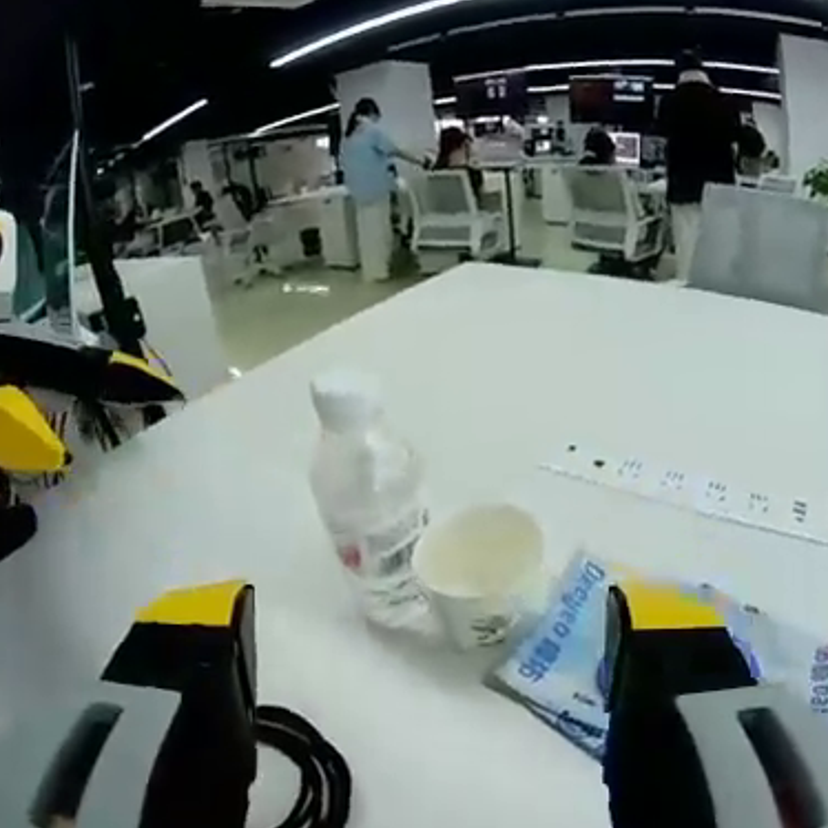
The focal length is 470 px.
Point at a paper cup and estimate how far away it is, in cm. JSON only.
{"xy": [477, 561], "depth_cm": 23.3}
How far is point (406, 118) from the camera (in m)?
5.03
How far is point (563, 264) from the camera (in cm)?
340.9
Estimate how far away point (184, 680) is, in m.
0.06
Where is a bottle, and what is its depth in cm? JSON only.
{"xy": [364, 477], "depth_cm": 22.3}
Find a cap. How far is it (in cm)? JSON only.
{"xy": [344, 395], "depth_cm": 20.9}
